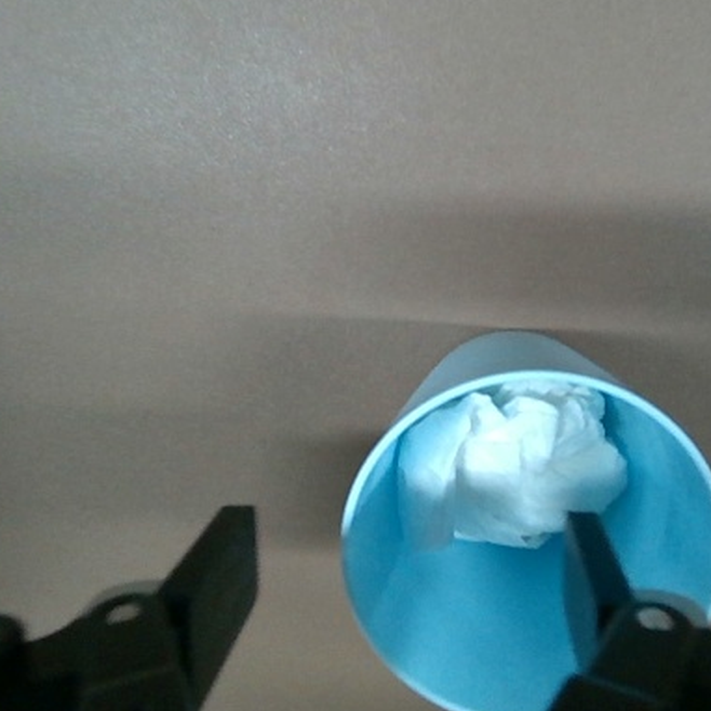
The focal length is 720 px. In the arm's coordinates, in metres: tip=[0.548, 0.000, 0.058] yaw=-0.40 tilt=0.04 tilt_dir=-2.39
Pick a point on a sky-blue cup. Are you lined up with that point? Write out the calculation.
Sky-blue cup: at (468, 620)
Where the gripper would land: (417, 516)
Error right in the image ≈ 0.013 m
Error up in the image ≈ -0.018 m
Image right, in the arm's axes = (cos(yaw), sin(yaw)) = (cos(-0.40), sin(-0.40)) = (0.921, -0.389)
Image up, in the arm's axes = (-sin(yaw), cos(yaw)) = (0.389, 0.921)
Move = error right * image right + error up * image up = 0.013 * (0.921, -0.389) + (-0.018) * (0.389, 0.921) = (0.005, -0.022) m
Goal = tip + move = (0.548, 0.000) + (0.005, -0.022) = (0.553, -0.022) m
Length of the move = sqrt(0.005^2 + (-0.022)^2) = 0.023 m
Lined up (within 0.02 m)? 0.023 >= 0.02, so no
